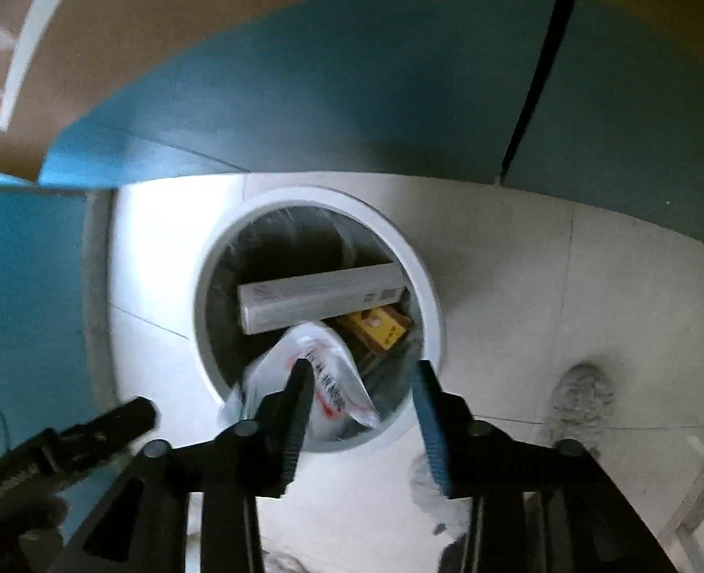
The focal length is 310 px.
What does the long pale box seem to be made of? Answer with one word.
Cardboard
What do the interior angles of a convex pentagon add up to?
540 degrees
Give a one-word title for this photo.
Trash
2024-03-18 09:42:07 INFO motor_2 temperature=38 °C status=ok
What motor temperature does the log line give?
38 °C
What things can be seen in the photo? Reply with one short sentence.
There is a round bin holding a long pale box, a small yellow box and a crumpled wrapper, with black gripper fingers, blue panels and a tiled floor around it.
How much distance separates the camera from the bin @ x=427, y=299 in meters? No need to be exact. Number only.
0.18
